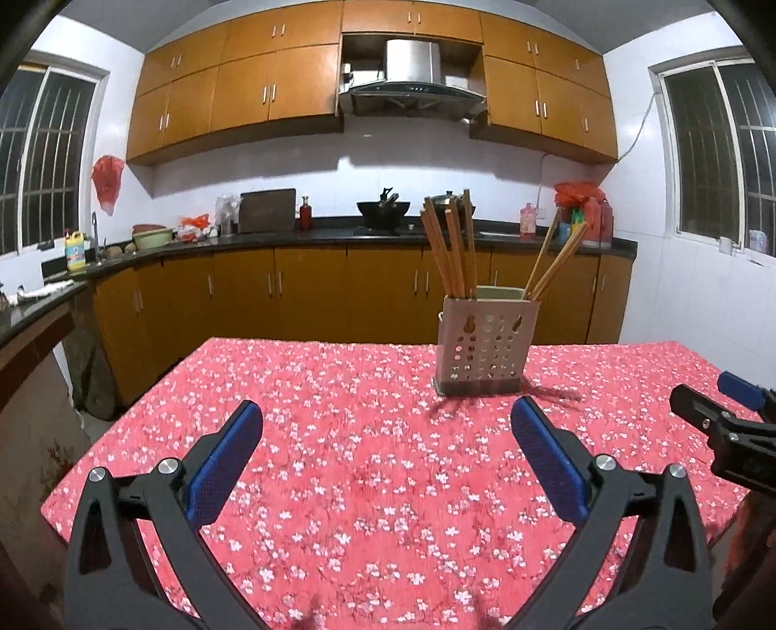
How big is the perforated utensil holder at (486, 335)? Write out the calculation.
Real size ≈ 15.8 cm
Opposite edges: (481, 395), (491, 286)
Apparent size = sqrt((491 - 481)^2 + (395 - 286)^2) = 109 px
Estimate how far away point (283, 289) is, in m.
1.504
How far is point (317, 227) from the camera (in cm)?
194.6
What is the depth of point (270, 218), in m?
1.866
